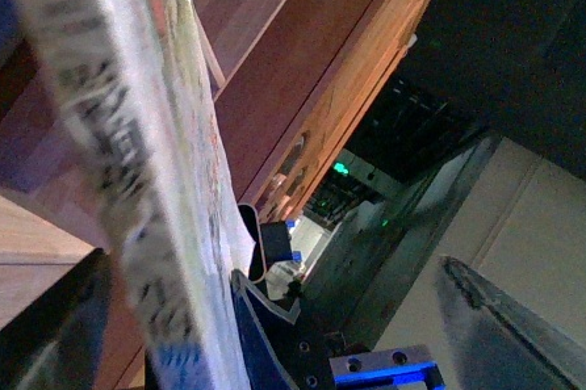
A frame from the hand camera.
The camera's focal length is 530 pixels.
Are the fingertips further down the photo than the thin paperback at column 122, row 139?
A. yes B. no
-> A
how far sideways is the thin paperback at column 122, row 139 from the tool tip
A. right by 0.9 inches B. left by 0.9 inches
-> B
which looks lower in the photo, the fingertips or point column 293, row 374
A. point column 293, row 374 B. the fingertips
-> A
